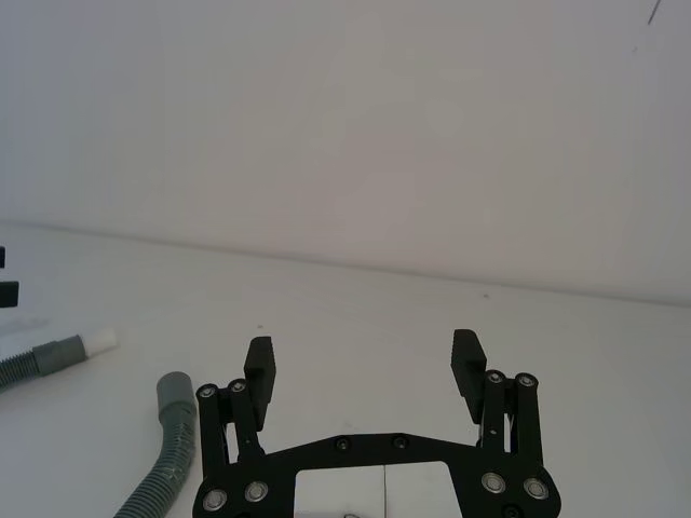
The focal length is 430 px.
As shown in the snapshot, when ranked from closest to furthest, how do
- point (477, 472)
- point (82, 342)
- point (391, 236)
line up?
point (477, 472), point (82, 342), point (391, 236)

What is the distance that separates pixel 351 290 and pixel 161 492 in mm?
294

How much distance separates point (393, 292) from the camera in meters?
0.512

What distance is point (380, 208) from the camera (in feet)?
1.944

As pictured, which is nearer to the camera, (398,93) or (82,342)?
(82,342)

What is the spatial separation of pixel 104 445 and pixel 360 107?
0.443 metres

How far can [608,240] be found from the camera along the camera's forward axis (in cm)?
55.7

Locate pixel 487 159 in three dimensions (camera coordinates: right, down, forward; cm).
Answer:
(17.7, -12.7, 53.5)

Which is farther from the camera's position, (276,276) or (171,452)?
(276,276)

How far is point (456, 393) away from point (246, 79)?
450 millimetres

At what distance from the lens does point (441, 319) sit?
18.69 inches

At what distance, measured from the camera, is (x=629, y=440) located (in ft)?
1.180

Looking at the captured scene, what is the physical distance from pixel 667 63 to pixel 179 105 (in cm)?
59.3

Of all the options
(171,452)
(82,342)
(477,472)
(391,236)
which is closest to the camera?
(477,472)

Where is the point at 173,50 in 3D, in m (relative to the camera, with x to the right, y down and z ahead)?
(-0.226, -0.271, 0.545)

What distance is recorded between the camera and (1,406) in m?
0.353

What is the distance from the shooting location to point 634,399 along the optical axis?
0.398 meters

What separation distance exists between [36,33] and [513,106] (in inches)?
24.91

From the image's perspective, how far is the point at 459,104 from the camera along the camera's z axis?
51.0cm

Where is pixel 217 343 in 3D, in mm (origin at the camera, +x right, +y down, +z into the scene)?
(-130, 85, 424)

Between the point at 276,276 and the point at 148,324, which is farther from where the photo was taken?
the point at 276,276

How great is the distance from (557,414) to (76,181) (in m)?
0.735

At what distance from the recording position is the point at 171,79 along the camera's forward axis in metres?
0.565
